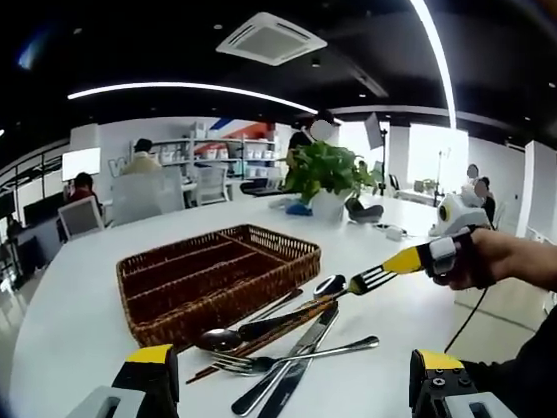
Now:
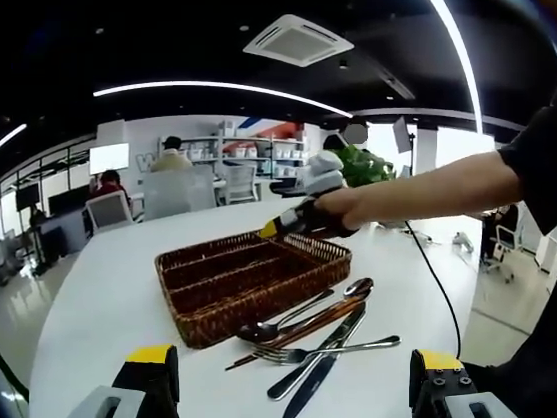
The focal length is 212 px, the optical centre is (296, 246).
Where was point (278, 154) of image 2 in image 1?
[249, 155]
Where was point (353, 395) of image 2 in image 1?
[328, 407]
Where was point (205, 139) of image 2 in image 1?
[177, 141]
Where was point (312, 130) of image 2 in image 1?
[283, 130]
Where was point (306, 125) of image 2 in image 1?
[277, 125]
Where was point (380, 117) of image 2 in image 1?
[352, 115]
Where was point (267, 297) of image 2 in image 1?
[228, 300]
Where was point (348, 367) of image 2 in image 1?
[320, 375]
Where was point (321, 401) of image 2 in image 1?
[292, 415]
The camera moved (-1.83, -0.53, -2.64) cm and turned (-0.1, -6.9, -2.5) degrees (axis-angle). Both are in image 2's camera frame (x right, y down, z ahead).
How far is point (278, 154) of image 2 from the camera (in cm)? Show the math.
Match in image 1: (249, 155)
Lens distortion: too large to triangulate
Depth by eye ≈ 457.9 cm
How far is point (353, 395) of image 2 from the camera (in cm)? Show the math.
Match in image 1: (328, 407)
Lens distortion: too large to triangulate
Depth by eye ≈ 17.7 cm
